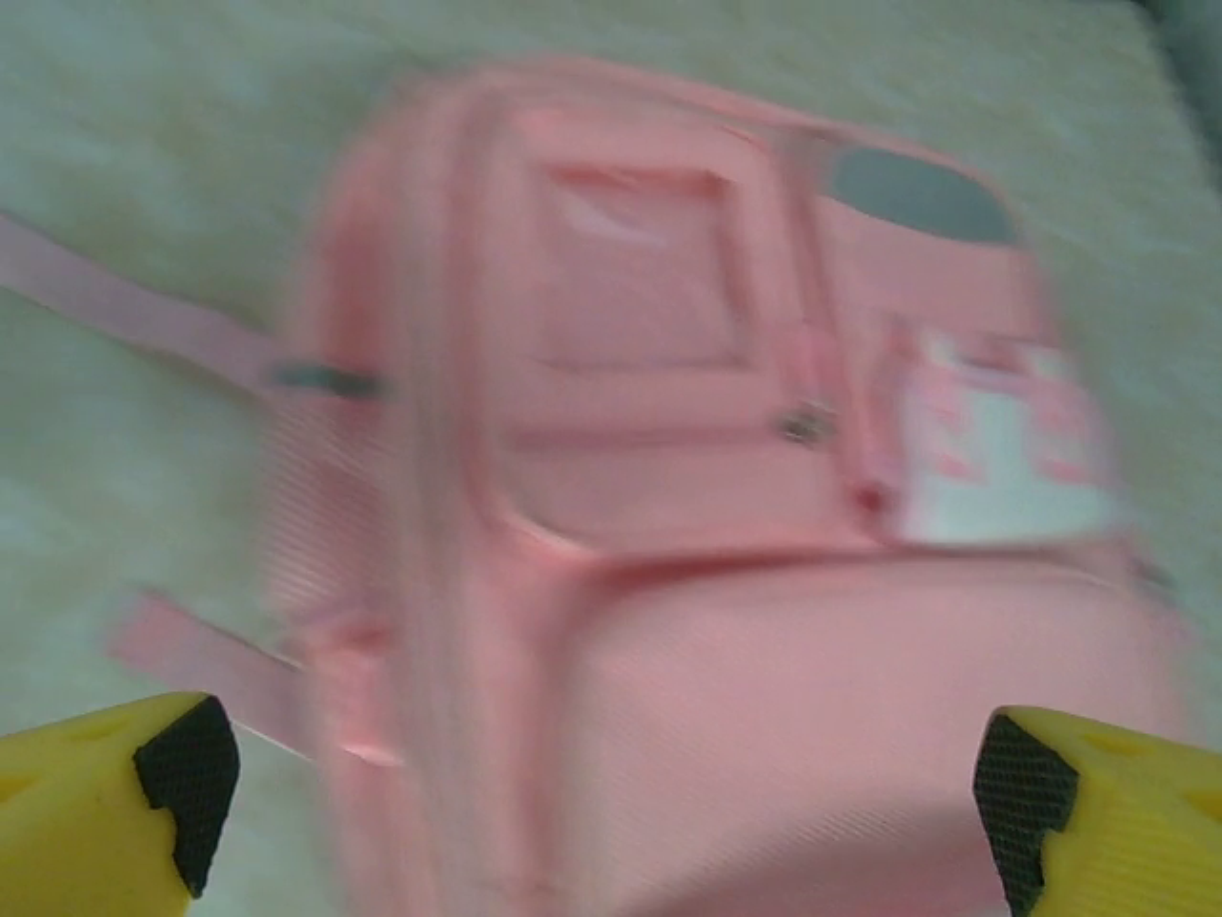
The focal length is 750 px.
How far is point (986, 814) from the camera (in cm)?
9.3
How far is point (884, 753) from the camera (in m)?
0.225
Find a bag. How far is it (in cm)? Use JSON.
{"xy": [694, 482], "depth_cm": 22.8}
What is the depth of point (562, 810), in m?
0.207
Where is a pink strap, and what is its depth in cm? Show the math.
Position in the image: (44, 272)
Endpoints: (120, 338), (142, 288)
Span in pixels = sqrt((142 - 120)**2 + (338 - 288)**2) = 55 px
Real span ~ 2.4 cm
Distance = focal length * real span / span in pixels = 750 * 2.4 / 55 = 32.7 cm
